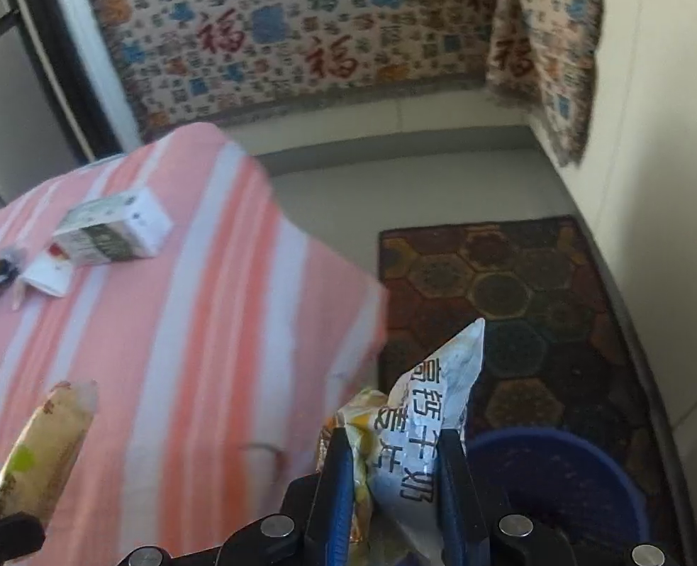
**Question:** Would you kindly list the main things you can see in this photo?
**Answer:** I can see a striped cloth, a small box, a printed wrapper, another packet at the left, a blue bin, a patterned mat, a patterned curtain and a black gripper.

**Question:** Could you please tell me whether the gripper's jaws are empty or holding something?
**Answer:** The gripper's jaws are holding a crumpled wrapper.

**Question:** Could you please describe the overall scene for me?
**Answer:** A black gripper holds a crumpled wrapper with Chinese writing near a round blue bin. To the left is a surface covered with a pink, orange and white striped cloth, with a small box on it. A mat with a hexagon pattern lies on the floor, and a patterned fabric with red Chinese characters hangs in the background.

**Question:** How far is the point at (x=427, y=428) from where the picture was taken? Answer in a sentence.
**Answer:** The scene depth at the point at (x=427, y=428) is 9.9 centimetres.

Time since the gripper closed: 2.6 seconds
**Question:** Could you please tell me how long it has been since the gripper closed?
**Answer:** 2.6 seconds

